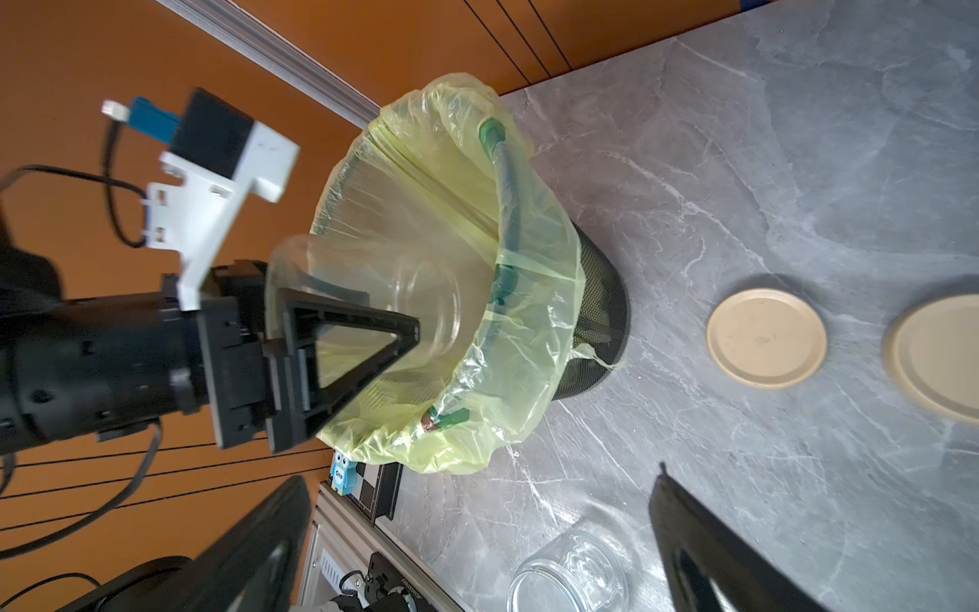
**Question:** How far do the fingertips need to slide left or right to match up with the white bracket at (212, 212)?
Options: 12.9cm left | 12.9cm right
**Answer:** 12.9cm left

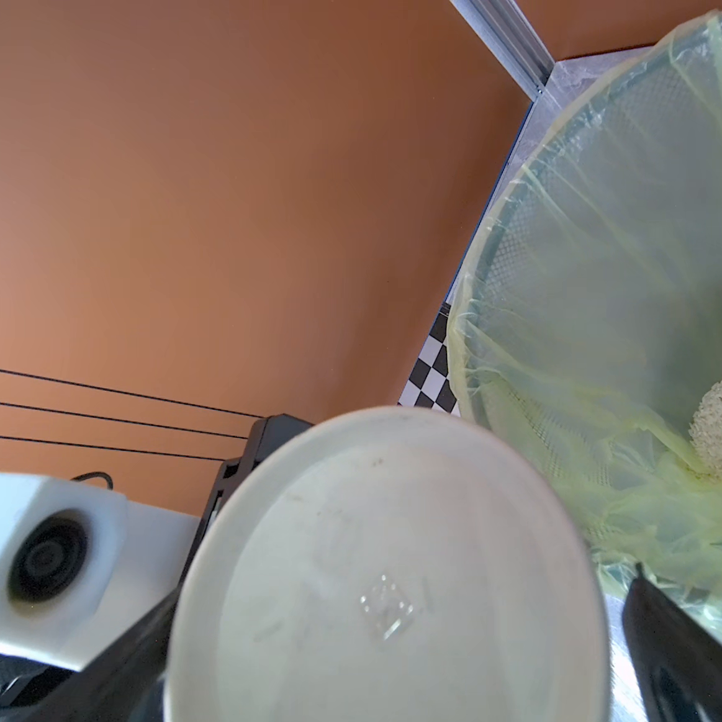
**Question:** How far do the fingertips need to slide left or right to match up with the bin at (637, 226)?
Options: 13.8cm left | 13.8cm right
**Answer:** 13.8cm right

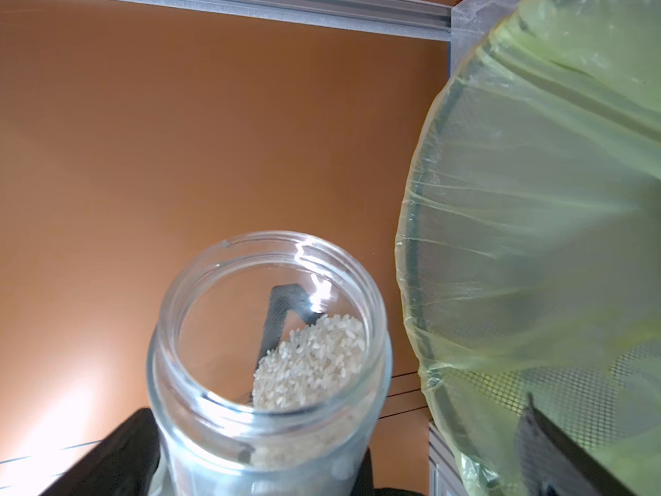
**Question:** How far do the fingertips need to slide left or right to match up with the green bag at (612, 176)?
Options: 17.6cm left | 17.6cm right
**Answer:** 17.6cm right

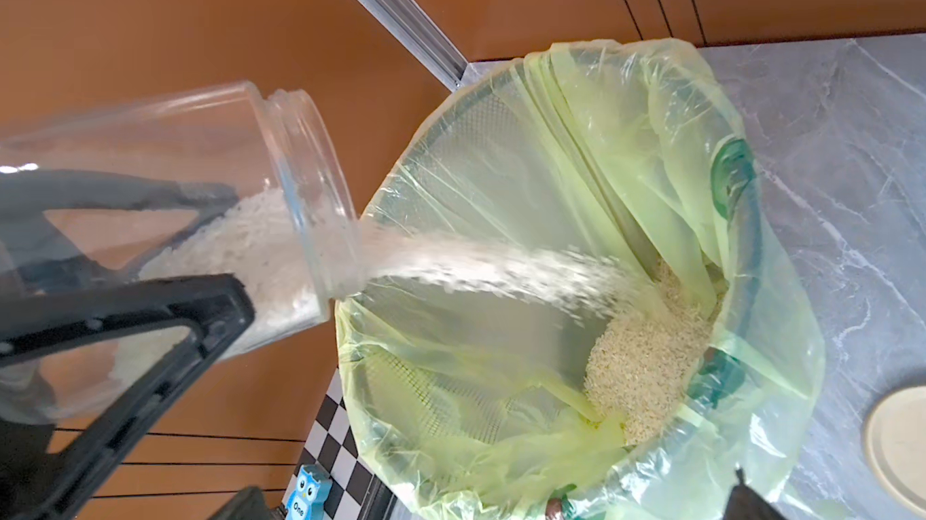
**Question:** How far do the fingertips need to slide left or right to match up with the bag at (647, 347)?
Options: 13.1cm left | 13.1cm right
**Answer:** 13.1cm right

